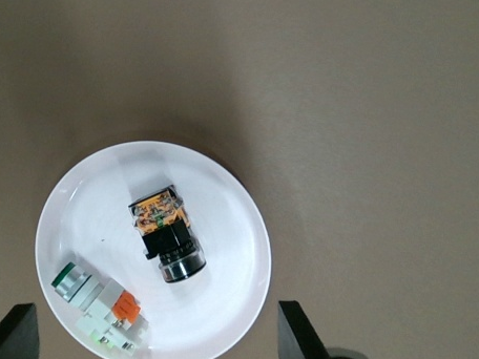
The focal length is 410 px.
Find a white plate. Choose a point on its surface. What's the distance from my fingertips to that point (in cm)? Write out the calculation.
Where the fingertips would meet: pixel (157, 309), depth ≈ 16.4 cm
White plate: pixel (199, 316), depth ≈ 32.3 cm
Forward = object depth - fingertip depth = 32.3 - 16.4 = 15.9 cm
Right of the fingertips ≈ 2.3 cm
Down from the fingertips ≈ 6.4 cm
Total distance = sqrt(forward^2 + right^2 + down^2) = sqrt(15.9^2 + 2.3^2 + 6.4^2) = 17.3 cm
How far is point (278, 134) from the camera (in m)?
0.306
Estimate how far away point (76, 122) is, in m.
0.323
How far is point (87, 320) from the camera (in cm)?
30.5
